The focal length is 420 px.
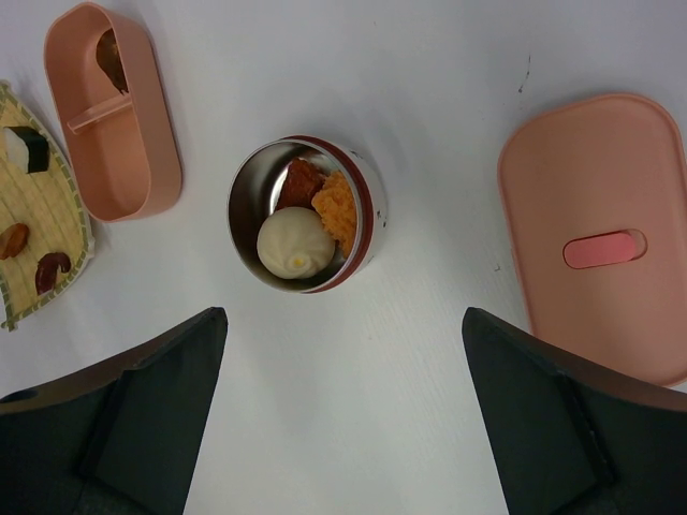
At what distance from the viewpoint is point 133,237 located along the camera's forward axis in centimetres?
44.3

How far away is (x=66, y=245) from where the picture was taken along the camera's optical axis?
48.0 cm

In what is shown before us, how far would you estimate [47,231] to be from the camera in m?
0.493

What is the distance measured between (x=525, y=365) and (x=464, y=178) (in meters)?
0.222

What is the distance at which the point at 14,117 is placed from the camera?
18.42 inches

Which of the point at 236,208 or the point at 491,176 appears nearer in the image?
the point at 491,176

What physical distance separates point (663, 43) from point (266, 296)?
336 millimetres

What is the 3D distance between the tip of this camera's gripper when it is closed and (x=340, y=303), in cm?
20.8

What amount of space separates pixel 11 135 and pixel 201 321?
18.53 inches

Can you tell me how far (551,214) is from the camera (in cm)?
27.6

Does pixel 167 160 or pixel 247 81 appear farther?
pixel 167 160

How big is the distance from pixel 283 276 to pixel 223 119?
0.525 feet

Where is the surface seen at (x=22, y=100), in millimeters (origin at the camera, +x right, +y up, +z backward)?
(-373, 185, -476)

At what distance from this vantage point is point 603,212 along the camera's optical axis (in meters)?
0.264

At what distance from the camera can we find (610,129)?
0.255 metres

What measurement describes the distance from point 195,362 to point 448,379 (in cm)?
25.1

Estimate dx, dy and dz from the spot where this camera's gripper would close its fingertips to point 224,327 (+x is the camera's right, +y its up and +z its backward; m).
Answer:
(-0.042, -0.004, -0.002)

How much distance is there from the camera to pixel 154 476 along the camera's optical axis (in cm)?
9.4

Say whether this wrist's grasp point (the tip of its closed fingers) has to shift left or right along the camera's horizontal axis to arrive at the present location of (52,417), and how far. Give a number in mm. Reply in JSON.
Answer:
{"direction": "left", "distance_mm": 43}

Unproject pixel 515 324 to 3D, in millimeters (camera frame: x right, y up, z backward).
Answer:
(121, -45, -302)

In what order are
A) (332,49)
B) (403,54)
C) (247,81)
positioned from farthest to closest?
1. (247,81)
2. (332,49)
3. (403,54)

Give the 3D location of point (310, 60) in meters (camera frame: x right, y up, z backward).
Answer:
(-0.029, 0.159, -0.330)

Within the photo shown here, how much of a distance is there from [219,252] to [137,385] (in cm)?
32.4

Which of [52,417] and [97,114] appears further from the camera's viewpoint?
[97,114]

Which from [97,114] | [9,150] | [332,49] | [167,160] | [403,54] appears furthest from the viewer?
[9,150]

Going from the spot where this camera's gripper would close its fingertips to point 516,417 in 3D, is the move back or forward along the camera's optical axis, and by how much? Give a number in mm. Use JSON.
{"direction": "back", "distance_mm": 46}

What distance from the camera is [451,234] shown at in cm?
31.0
